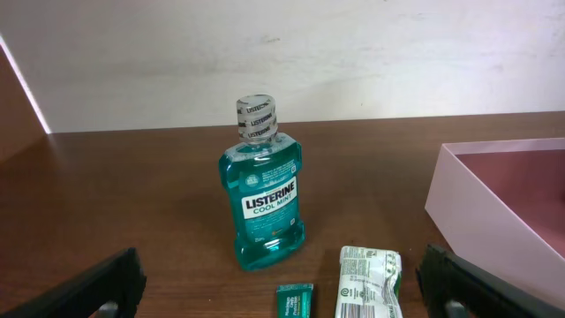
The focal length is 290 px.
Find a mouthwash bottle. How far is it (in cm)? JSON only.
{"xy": [261, 162], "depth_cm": 23.8}
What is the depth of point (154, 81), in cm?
58.2
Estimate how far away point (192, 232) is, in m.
0.349
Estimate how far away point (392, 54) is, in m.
0.551
